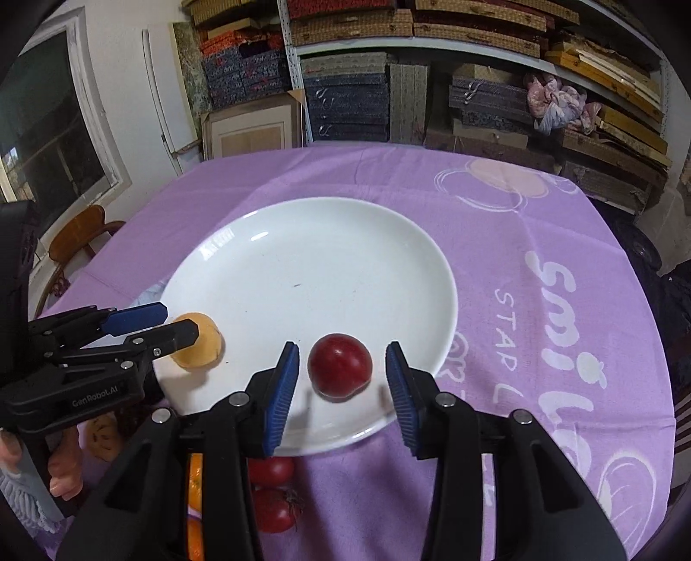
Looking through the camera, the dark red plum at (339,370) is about 14.7 cm away.
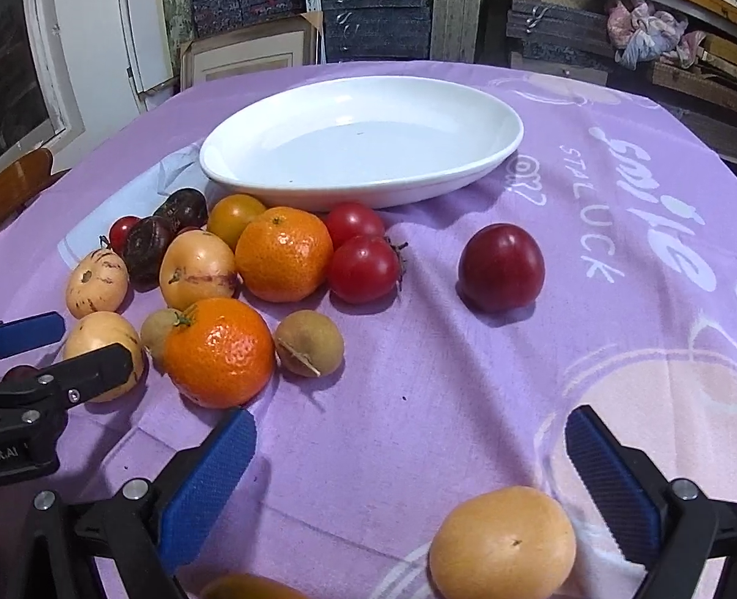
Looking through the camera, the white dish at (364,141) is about 30.2 cm away.
